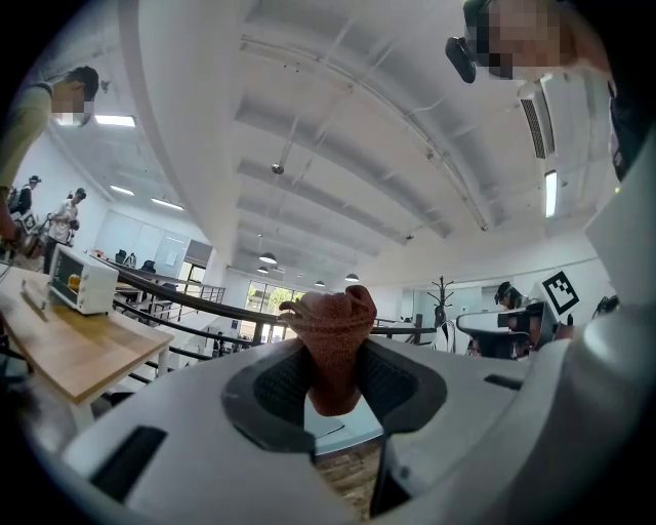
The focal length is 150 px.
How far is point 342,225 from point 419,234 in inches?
102.14

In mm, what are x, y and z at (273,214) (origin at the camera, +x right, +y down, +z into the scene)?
(-1901, -1516, 4832)

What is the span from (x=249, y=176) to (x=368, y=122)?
9.694 feet

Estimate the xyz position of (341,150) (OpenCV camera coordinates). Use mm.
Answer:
(211, -2080, 2547)

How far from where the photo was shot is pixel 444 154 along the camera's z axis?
1917mm

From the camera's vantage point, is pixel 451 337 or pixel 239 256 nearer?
pixel 451 337

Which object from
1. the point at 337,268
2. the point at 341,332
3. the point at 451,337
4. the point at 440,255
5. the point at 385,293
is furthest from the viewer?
the point at 337,268

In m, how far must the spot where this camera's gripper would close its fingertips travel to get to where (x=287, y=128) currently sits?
3.154

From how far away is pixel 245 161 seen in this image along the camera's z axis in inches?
117.83

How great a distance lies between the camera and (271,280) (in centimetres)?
725.1

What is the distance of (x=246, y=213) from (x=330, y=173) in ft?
10.855

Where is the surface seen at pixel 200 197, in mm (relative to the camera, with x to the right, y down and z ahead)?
(-2311, -1122, 2152)

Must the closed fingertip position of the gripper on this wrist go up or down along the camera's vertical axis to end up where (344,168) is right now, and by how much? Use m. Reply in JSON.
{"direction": "up", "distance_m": 1.796}

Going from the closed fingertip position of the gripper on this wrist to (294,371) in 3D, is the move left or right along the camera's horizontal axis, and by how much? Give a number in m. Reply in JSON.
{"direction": "left", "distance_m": 0.031}

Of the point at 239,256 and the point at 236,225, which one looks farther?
the point at 239,256

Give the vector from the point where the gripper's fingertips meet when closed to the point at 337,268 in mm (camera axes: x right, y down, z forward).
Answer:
(335, 316, 7300)

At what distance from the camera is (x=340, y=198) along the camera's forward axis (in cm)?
398.7

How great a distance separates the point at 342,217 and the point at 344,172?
171.1 cm

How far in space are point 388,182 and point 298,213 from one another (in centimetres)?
290.7

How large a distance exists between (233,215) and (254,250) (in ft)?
8.446

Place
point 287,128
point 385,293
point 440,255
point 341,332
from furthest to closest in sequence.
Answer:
point 385,293, point 440,255, point 287,128, point 341,332

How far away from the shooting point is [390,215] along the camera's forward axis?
427.2cm

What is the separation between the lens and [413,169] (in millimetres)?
2597

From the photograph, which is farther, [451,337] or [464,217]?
[464,217]

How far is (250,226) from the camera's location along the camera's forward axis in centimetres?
543.2

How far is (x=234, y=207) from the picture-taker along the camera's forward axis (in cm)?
423.0

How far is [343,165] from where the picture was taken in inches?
104.49
